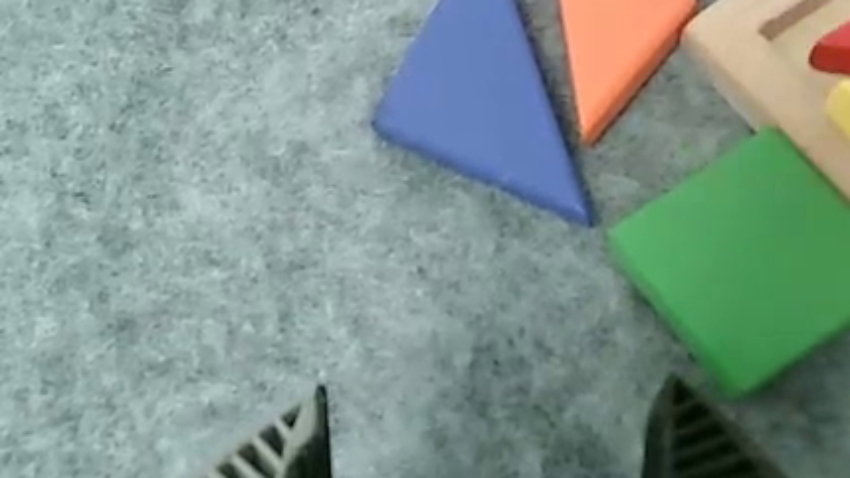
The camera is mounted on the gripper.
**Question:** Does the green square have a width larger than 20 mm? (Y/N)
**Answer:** Y

